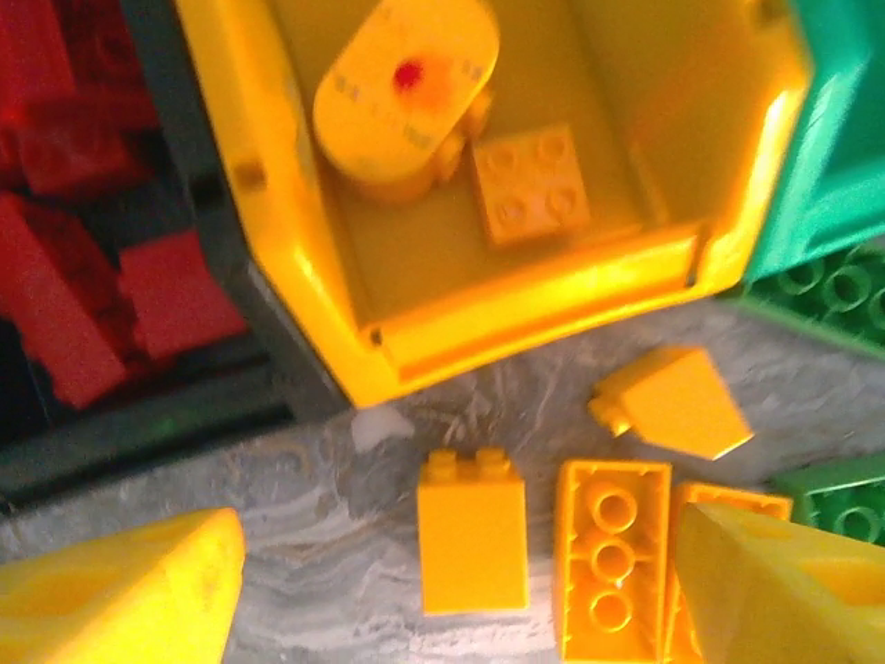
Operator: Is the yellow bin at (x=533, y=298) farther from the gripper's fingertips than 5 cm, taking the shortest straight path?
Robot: Yes
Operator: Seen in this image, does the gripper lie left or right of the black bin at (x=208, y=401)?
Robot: Right
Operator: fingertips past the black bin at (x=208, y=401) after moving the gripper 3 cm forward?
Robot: No
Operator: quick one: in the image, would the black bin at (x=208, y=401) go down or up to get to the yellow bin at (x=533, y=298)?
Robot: Up
